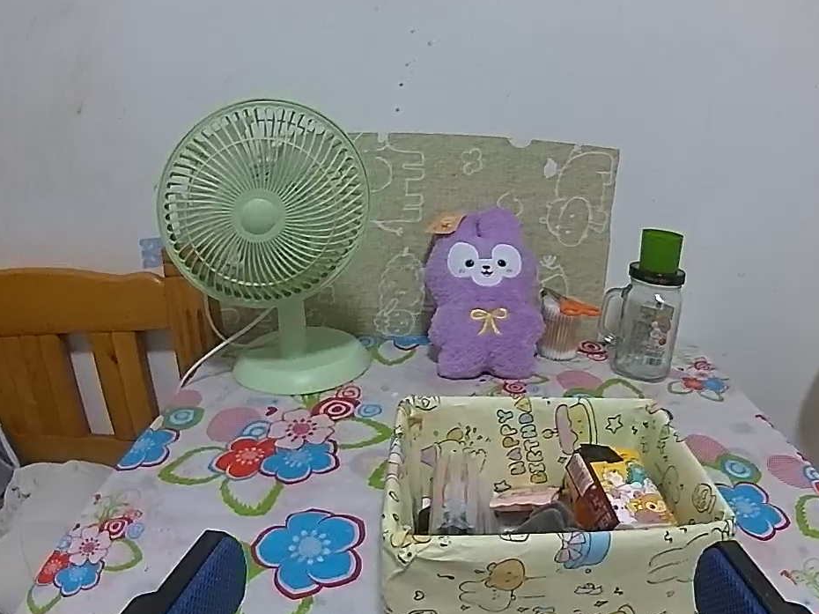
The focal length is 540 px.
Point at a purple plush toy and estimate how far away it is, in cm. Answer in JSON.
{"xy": [488, 324], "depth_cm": 63.0}
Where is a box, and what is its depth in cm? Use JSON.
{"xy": [512, 590], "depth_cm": 26.9}
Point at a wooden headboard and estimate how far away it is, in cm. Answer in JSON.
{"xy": [3, 336], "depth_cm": 67.5}
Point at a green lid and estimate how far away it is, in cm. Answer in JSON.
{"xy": [660, 256], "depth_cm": 60.8}
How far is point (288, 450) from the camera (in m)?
0.49
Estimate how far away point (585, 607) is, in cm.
28.1
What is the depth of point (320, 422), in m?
0.54
